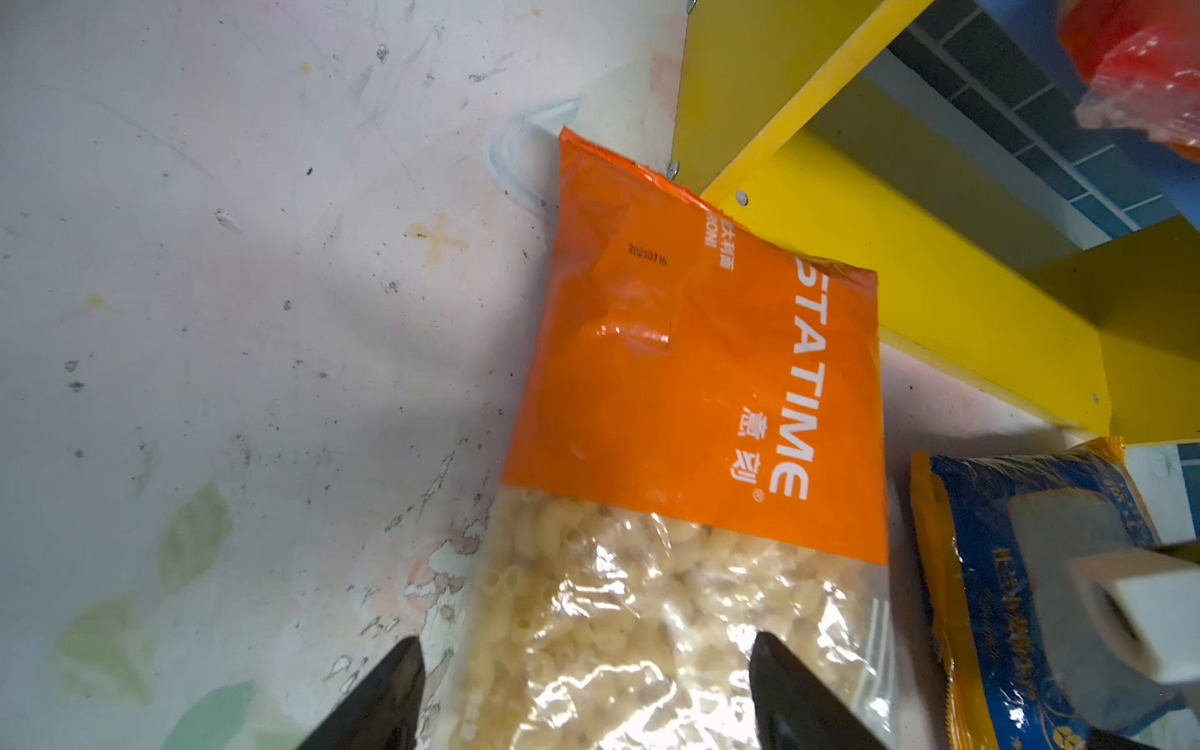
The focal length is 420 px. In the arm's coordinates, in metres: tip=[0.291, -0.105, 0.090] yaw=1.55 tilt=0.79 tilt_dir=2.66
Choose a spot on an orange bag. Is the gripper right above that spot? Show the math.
Orange bag: at (702, 410)
Spot straight below the gripper: (520, 611)
Gap right in the picture: about 0.065 m
Gap up in the picture: about 0.064 m
Picture right, in the arm's axes = (cos(yaw), sin(yaw)) = (cos(1.55), sin(1.55)) = (0.021, 1.000)
Picture up, in the arm's axes = (-sin(yaw), cos(yaw)) = (-1.000, 0.021)
Move = gap right * picture right + gap up * picture up = 0.065 * (0.021, 1.000) + 0.064 * (-1.000, 0.021) = (-0.063, 0.066) m
Target = tip + move = (0.291, -0.105) + (-0.063, 0.066) = (0.228, -0.039) m
Length of the move = sqrt((-0.063)^2 + 0.066^2) = 0.091 m
Lined up (within 0.02 m)? 0.091 >= 0.02, so no
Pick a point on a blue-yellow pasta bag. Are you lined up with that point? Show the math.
Blue-yellow pasta bag: at (1014, 514)
Spot straight below the gripper: (520, 611)
Gap right in the picture: about 0.294 m
Gap up in the picture: about 0.028 m
Picture right, in the arm's axes = (cos(yaw), sin(yaw)) = (cos(1.55), sin(1.55)) = (0.021, 1.000)
Picture up, in the arm's axes = (-sin(yaw), cos(yaw)) = (-1.000, 0.021)
Move = gap right * picture right + gap up * picture up = 0.294 * (0.021, 1.000) + 0.028 * (-1.000, 0.021) = (-0.022, 0.295) m
Target = tip + move = (0.291, -0.105) + (-0.022, 0.295) = (0.269, 0.190) m
Length of the move = sqrt((-0.022)^2 + 0.295^2) = 0.296 m
Lined up (within 0.02 m)? 0.296 >= 0.02, so no
